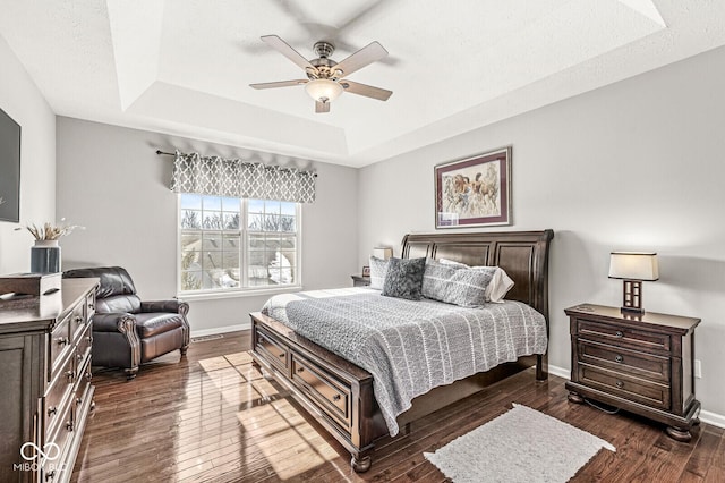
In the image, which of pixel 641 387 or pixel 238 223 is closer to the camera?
pixel 641 387

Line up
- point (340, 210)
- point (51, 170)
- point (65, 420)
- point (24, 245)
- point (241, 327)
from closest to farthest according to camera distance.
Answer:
1. point (65, 420)
2. point (24, 245)
3. point (51, 170)
4. point (241, 327)
5. point (340, 210)

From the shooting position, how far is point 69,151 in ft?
12.9

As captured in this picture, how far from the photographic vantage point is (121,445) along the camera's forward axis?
7.30ft

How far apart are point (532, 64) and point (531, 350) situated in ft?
8.37

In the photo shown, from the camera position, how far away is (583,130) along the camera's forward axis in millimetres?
3225

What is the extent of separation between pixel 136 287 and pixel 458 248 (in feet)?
13.3

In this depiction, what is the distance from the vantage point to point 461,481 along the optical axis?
1894 mm

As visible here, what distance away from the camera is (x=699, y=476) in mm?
1929

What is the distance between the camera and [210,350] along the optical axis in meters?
4.10

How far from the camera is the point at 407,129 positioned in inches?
170

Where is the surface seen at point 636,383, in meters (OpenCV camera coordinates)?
(1.99, 1.04, 2.50)

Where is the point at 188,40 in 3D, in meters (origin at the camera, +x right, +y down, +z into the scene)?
(-1.50, -1.74, 2.96)

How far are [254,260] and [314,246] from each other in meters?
1.02

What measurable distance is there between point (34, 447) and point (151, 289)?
11.2 ft

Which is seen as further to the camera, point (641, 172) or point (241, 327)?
point (241, 327)

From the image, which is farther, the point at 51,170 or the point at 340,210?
the point at 340,210

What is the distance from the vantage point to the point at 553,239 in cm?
345

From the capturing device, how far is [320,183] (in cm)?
583

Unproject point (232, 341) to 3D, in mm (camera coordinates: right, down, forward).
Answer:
(-1695, 1310, 4477)

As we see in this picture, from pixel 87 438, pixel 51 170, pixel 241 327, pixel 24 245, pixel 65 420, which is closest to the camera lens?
pixel 65 420

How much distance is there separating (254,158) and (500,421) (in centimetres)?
453

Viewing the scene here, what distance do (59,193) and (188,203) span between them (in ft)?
4.38
